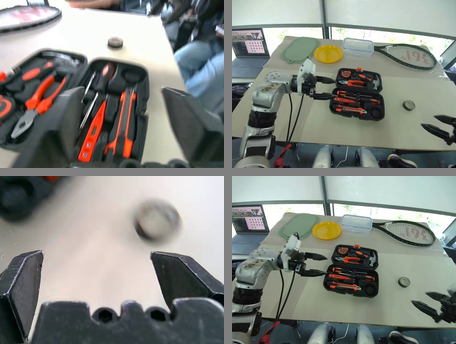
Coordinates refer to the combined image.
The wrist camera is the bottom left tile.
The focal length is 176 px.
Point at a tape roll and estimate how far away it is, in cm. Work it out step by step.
Location: (157, 221)
Edges: (135, 229), (176, 210)
Size in the image = √((176 − 135)² + (229 − 210)²) = 45 px
Real size ≈ 5.7 cm
Depth = focal length × real size / size in the image = 176 × 5.7 / 45 = 22.3 cm
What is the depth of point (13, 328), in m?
0.063
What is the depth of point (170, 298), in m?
0.085
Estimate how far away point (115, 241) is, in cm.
21.9
